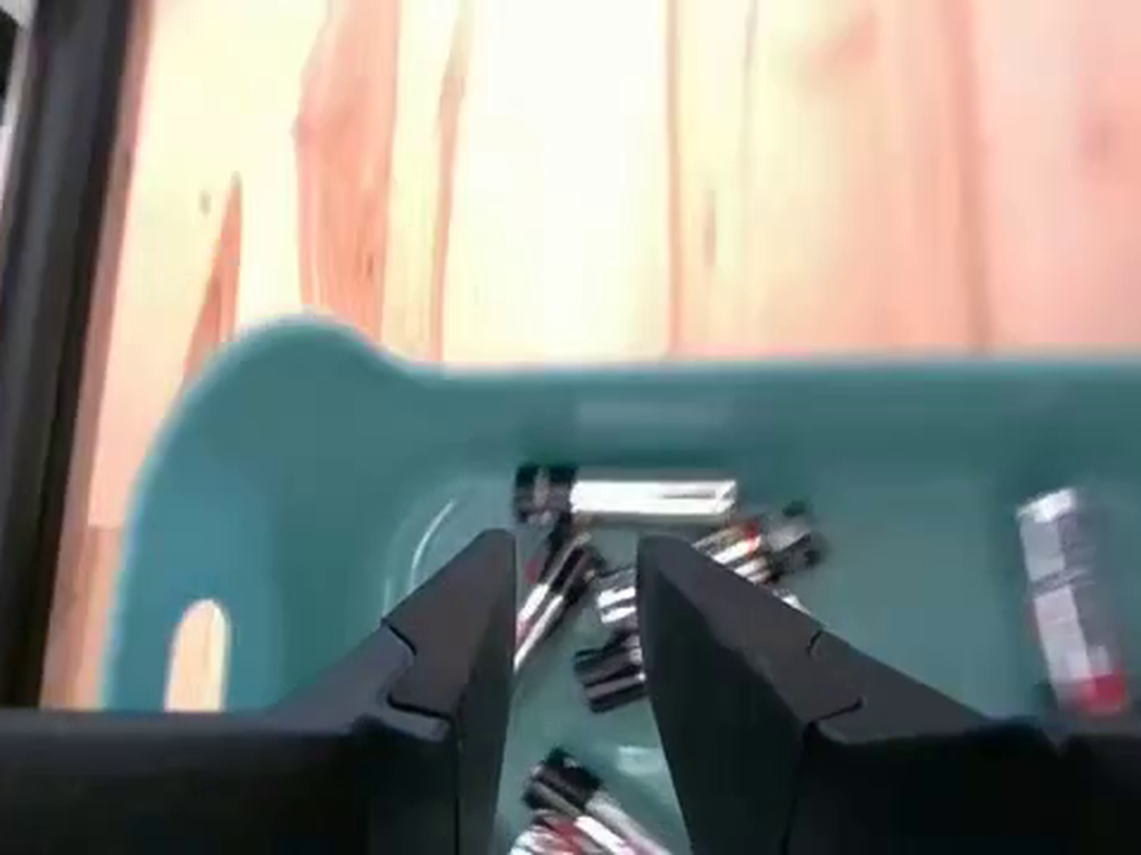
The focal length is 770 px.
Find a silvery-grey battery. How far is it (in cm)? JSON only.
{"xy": [557, 495], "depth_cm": 16.9}
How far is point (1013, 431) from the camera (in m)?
0.15
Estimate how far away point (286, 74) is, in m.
0.23
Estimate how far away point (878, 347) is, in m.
0.17
